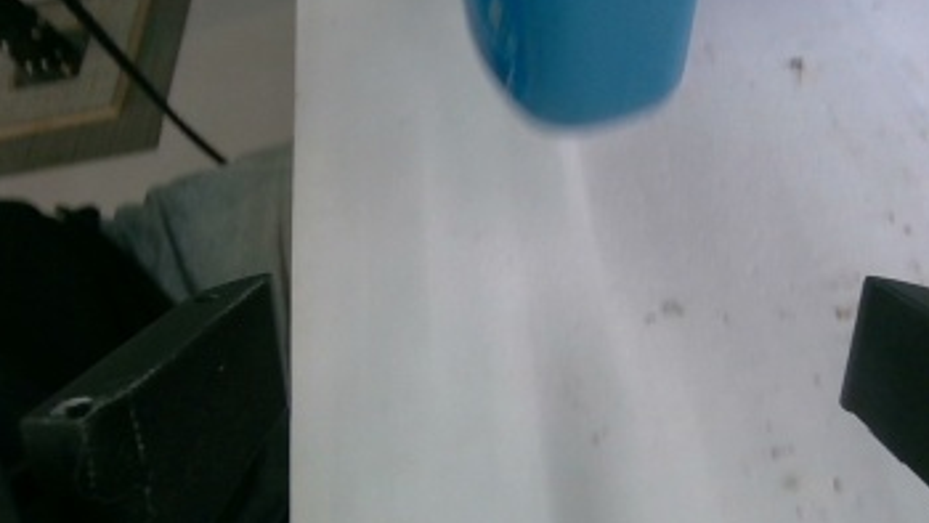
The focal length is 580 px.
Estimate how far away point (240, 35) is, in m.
1.370
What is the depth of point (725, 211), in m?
0.251
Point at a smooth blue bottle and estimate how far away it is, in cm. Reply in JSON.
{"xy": [577, 6], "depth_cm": 10.7}
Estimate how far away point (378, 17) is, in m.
0.340
